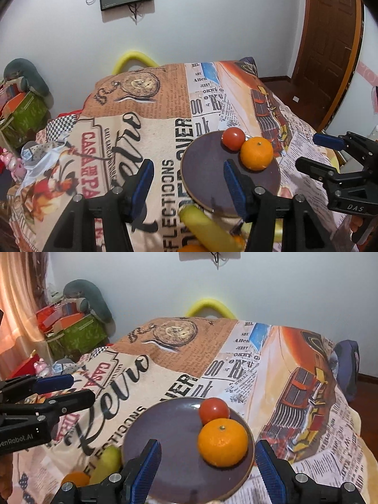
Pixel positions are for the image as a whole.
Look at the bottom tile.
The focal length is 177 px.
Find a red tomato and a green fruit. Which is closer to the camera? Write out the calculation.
Red tomato: pixel (213, 410), depth ~ 25.8 cm
Green fruit: pixel (107, 463), depth ~ 19.9 cm
Depths: 19.9 < 25.8
Closer: green fruit
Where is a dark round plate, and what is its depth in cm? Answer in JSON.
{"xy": [169, 433], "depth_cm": 27.2}
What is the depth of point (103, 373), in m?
0.40
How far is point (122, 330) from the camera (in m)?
1.38
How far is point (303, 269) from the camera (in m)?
0.77
